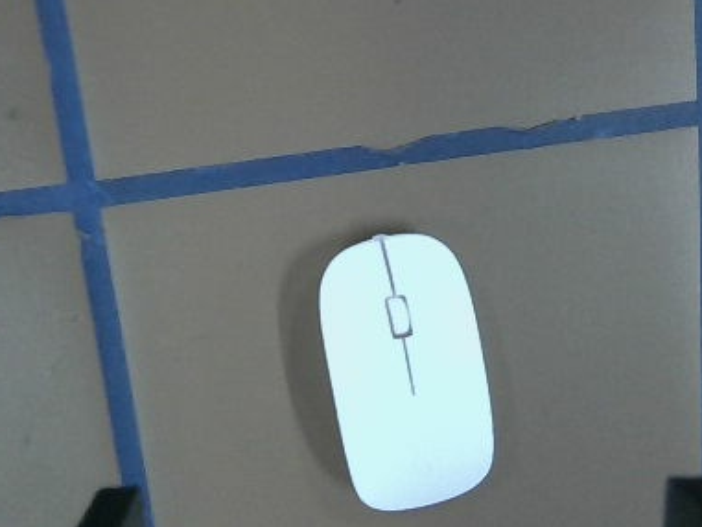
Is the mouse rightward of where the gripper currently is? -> Yes.
